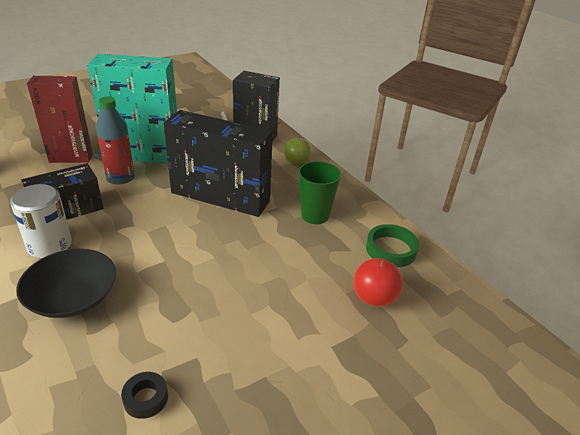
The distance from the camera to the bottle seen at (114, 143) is 99.5 centimeters.
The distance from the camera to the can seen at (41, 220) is 81.7 centimeters.
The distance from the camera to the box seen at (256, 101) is 114.8 centimeters.
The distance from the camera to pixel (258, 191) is 95.4 centimeters.
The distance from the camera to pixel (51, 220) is 82.9 centimeters.
